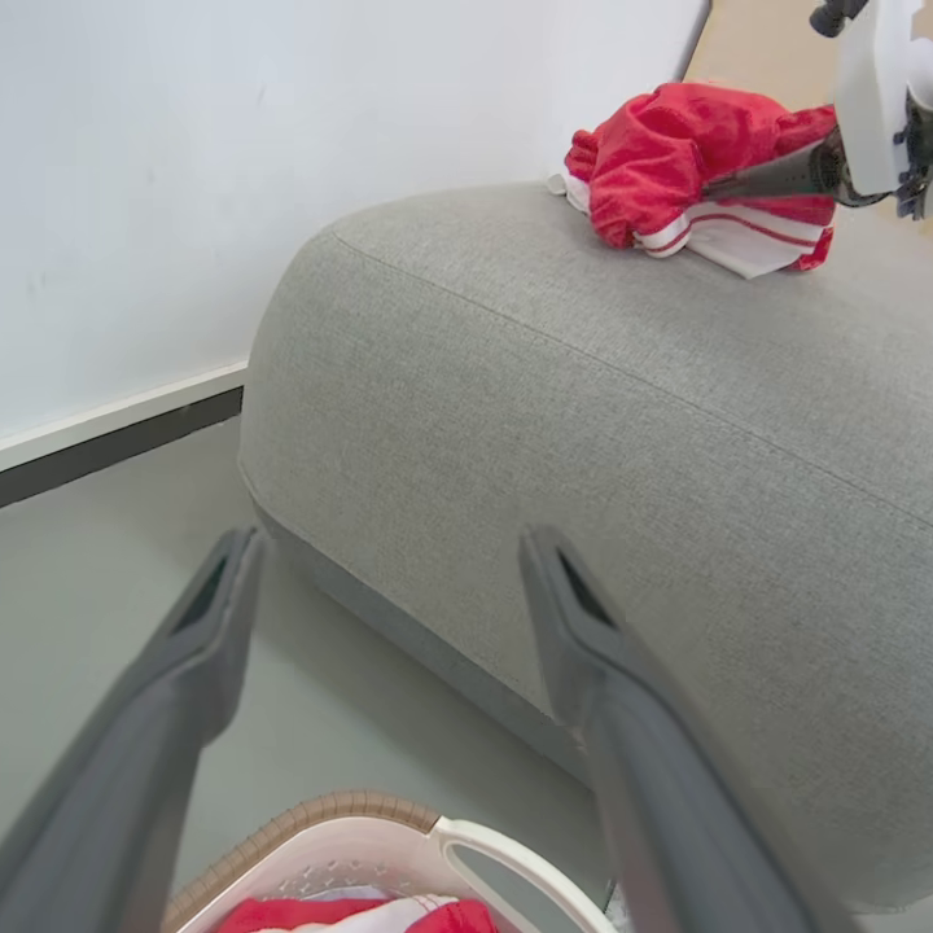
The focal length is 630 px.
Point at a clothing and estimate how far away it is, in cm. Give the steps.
Position in the image: (691, 131)
Edge pixels: (684, 248), (712, 86)
Size in the image = √((712 - 684)² + (248 - 86)²) = 164 px
Physical size ≈ 10.3 cm
Depth = focal length · physical size / size in the image = 630 · 10.3 / 164 = 39.6 cm
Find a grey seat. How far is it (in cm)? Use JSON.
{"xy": [794, 442], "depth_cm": 31.1}
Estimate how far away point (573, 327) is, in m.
0.360
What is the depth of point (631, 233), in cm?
39.8
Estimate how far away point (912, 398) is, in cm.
32.9
